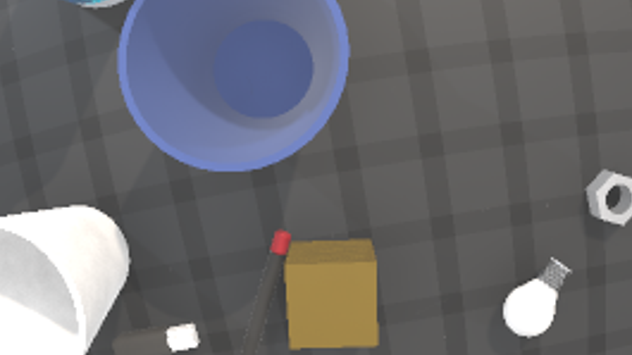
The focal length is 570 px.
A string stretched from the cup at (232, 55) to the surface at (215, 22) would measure 0.028 metres.
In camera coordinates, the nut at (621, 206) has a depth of 0.283 metres.
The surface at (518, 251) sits 0.293 metres from the camera.
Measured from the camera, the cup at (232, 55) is 0.280 metres away.
